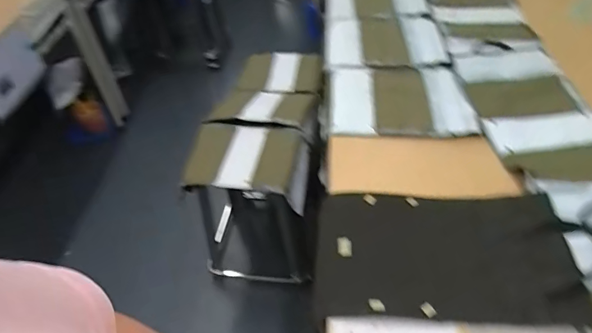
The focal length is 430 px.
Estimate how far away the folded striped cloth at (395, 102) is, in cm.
95.2
